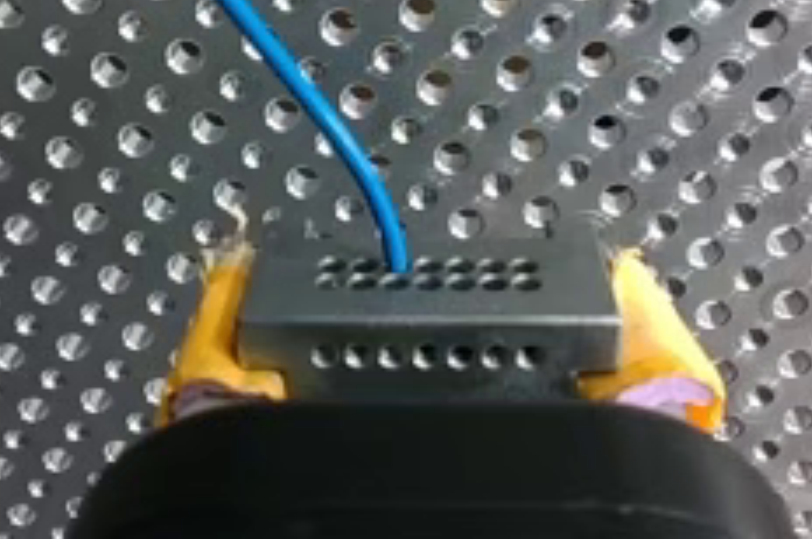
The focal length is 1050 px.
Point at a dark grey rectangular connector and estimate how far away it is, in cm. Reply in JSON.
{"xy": [481, 327], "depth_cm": 11.2}
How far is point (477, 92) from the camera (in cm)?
26.3
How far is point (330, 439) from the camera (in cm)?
8.2
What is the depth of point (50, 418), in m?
0.320
